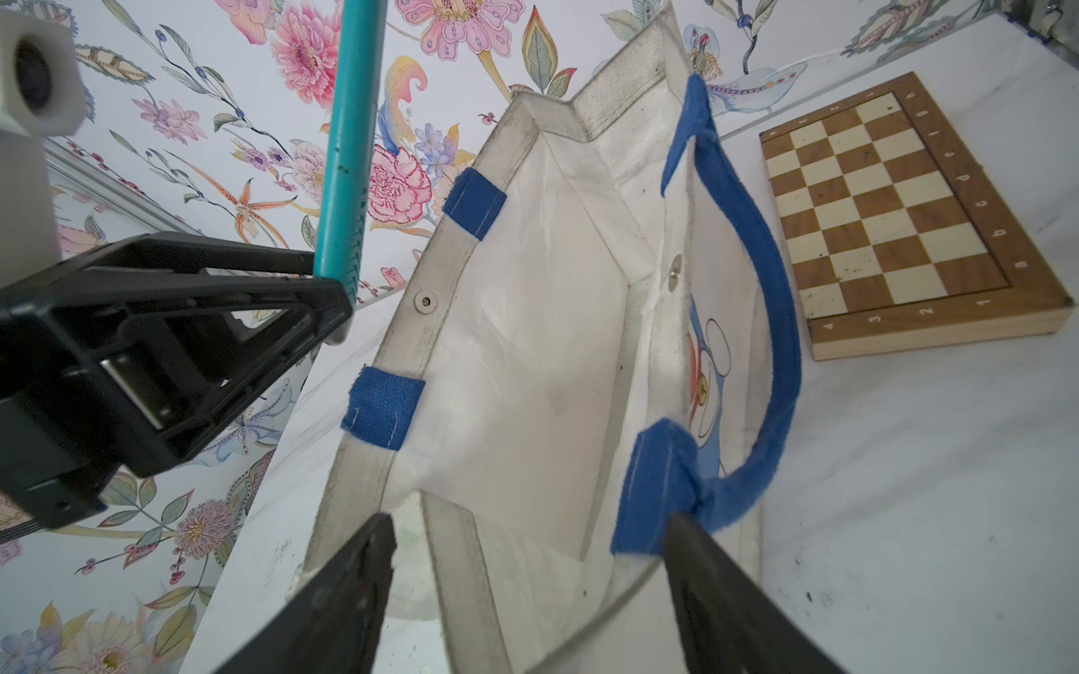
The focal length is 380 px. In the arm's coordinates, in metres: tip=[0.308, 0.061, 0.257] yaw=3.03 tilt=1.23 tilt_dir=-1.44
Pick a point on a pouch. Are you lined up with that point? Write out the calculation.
Pouch: pixel (526, 327)
Going straight down, the gripper lands at: (731, 615)
Gap right in the image ≈ -0.067 m
Gap up in the image ≈ 0.160 m
Image right, in the arm's axes = (cos(yaw), sin(yaw)) = (cos(3.03), sin(3.03)) = (-0.994, 0.111)
Image up, in the arm's axes = (-sin(yaw), cos(yaw)) = (-0.111, -0.994)
Move = gap right × image right + gap up × image up = -0.067 × (-0.994, 0.111) + 0.160 × (-0.111, -0.994) = (0.049, -0.166) m
Target = tip + move = (0.308, 0.061) + (0.049, -0.166) = (0.357, -0.105) m
Length of the move = √(0.049² + (-0.166)²) = 0.173 m
Lined up (within 0.02 m)? 0.173 ≥ 0.02, so no
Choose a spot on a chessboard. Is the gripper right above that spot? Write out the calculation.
Chessboard: pixel (900, 214)
Going straight down, the gripper lands at: (731, 615)
Gap right in the image ≈ 0.197 m
Gap up in the image ≈ 0.221 m
Image right, in the arm's axes = (cos(yaw), sin(yaw)) = (cos(3.03), sin(3.03)) = (-0.994, 0.111)
Image up, in the arm's axes = (-sin(yaw), cos(yaw)) = (-0.111, -0.994)
Move = gap right × image right + gap up × image up = 0.197 × (-0.994, 0.111) + 0.221 × (-0.111, -0.994) = (-0.220, -0.198) m
Target = tip + move = (0.308, 0.061) + (-0.220, -0.198) = (0.088, -0.137) m
Length of the move = √((-0.220)² + (-0.198)²) = 0.296 m
Lined up (within 0.02 m)? 0.296 ≥ 0.02, so no
